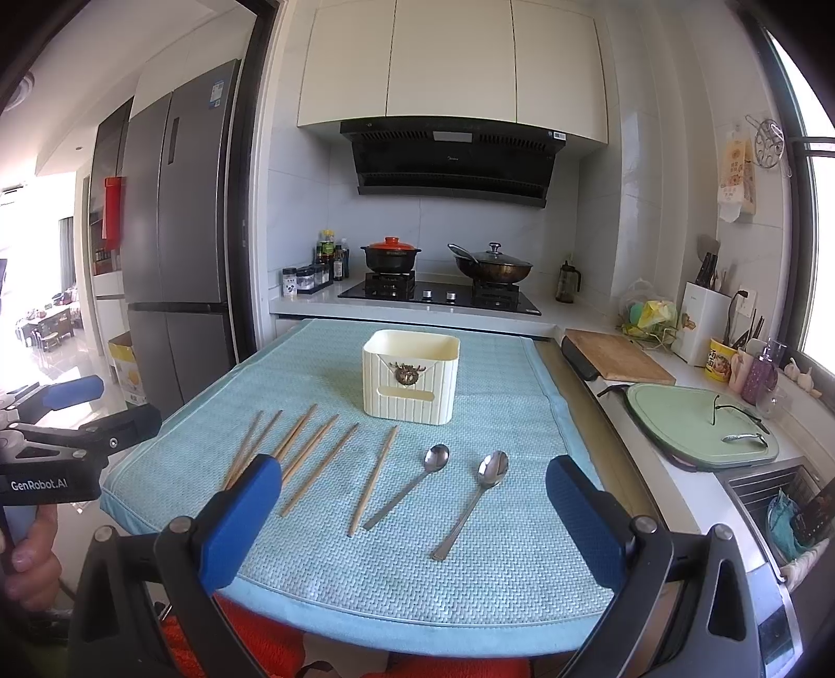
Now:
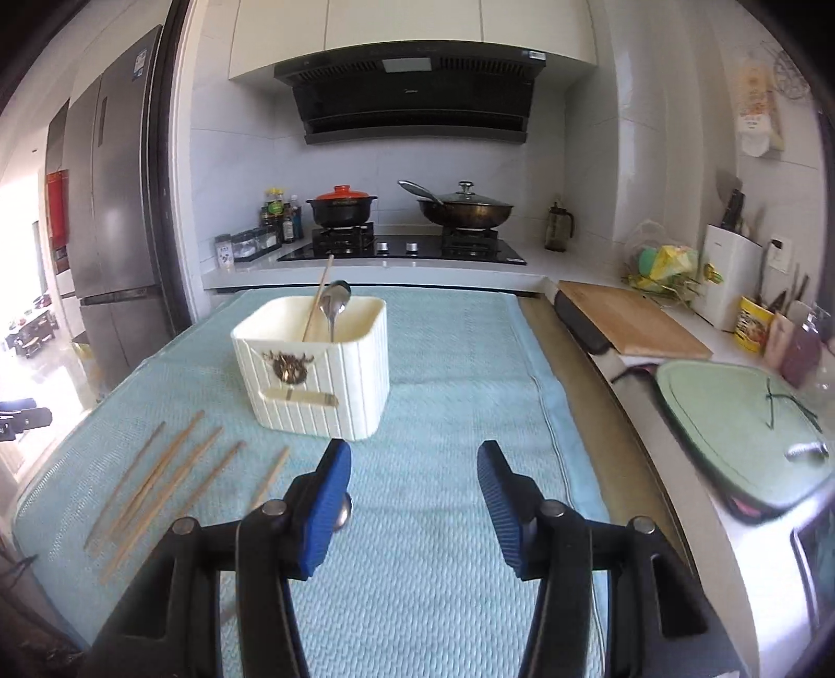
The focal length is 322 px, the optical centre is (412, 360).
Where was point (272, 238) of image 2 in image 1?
[326, 275]
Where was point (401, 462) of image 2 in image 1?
[469, 437]
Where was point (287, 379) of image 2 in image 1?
[403, 381]
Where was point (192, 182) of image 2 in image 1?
[267, 218]
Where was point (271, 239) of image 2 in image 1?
[325, 276]
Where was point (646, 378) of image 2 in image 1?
[620, 393]
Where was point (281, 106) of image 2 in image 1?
[336, 155]
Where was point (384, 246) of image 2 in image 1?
[428, 294]
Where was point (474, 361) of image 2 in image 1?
[505, 383]
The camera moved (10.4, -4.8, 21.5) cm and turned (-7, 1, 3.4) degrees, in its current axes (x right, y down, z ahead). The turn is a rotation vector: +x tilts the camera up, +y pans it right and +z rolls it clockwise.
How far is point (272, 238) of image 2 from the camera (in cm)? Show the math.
Match in image 1: (326, 275)
Lens distortion: too large to triangulate
Estimated depth ≈ 108.9 cm
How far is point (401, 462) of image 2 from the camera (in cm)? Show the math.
Match in image 1: (469, 437)
Lens distortion: small
Without the rotation = (469, 437) rotated by (7, -1, -3.4) degrees = (465, 393)
Parallax in y = 393 - 462 = -69 px
Pixels from centre = 393 - 360 = 33 px
Depth = (focal length · move down - pixels from centre · move ahead) / parallax = (322 · (-4.8) - 33 · 21.5) / (-69) = (-1545.6 - 709.5) / (-69) = -2255.1 / (-69) = 32.7 cm
